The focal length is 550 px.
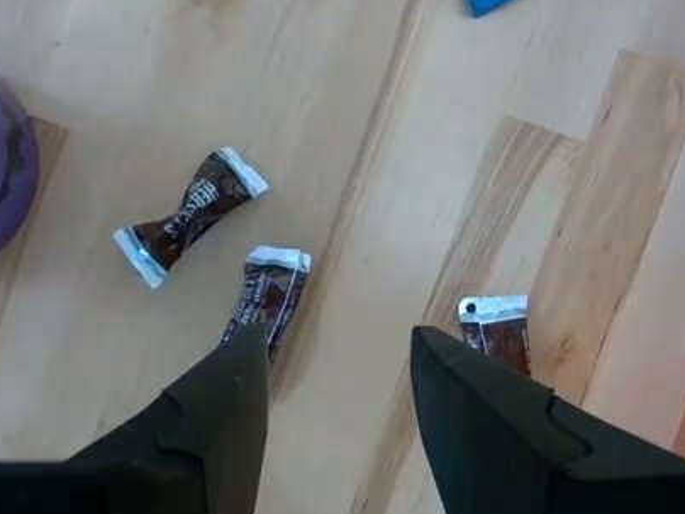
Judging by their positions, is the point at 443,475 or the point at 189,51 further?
the point at 189,51

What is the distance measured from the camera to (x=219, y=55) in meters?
0.27

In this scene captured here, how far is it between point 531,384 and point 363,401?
193 mm

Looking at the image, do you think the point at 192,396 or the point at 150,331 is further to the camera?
the point at 150,331

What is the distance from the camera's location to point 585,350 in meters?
0.27

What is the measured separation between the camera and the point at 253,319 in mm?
256

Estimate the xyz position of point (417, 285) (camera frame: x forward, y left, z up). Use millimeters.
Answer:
(269, -35, -14)

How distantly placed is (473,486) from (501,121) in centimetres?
22.0

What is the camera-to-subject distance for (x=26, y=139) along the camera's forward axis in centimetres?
24.7

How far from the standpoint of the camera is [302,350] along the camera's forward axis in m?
0.27

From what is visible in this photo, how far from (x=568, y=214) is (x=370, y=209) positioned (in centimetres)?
9.4

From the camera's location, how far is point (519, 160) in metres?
0.27

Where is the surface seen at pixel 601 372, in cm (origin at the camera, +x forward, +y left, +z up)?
(27.2, -12.2, -5.5)

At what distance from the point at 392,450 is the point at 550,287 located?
0.11 m

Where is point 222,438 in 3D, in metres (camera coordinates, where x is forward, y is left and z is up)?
(0.064, 0.014, -0.022)

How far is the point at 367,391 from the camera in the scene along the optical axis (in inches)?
10.56

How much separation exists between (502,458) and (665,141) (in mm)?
252

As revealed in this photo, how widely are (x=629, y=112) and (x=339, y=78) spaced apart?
0.14 meters

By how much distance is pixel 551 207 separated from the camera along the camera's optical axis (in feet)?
0.89

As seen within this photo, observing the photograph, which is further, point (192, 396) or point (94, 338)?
point (94, 338)

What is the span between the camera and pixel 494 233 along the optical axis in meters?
0.27
